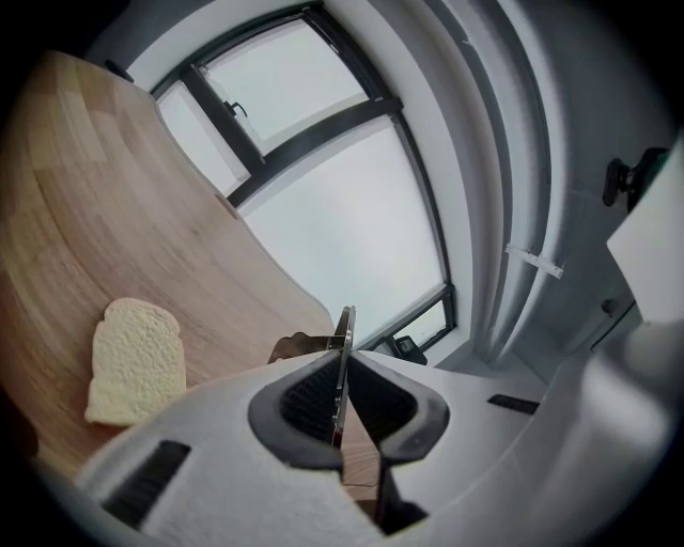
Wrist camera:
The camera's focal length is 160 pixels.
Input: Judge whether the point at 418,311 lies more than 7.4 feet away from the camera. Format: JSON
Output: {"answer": false}
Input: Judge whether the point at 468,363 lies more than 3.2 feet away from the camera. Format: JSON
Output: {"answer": true}
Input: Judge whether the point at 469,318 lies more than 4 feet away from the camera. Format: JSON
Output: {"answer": true}
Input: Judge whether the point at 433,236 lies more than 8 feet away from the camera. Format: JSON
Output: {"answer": false}
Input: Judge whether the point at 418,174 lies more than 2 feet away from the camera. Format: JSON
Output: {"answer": true}
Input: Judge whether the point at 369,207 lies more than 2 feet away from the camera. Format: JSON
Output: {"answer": true}
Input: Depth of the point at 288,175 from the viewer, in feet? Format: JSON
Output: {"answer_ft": 2.6}
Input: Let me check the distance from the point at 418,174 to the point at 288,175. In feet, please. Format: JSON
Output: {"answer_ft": 2.8}
